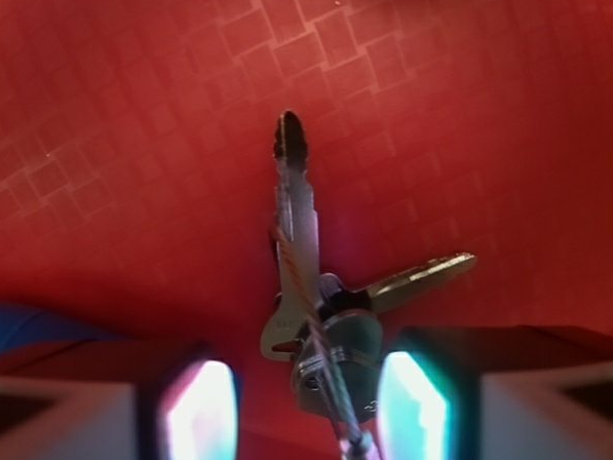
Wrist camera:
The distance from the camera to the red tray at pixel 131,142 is 7 centimeters.
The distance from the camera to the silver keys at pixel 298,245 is 7 centimeters.
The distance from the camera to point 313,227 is 7 centimeters.
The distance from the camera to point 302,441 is 10 centimeters.
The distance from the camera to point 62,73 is 7 centimeters.
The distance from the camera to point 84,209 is 8 centimeters.
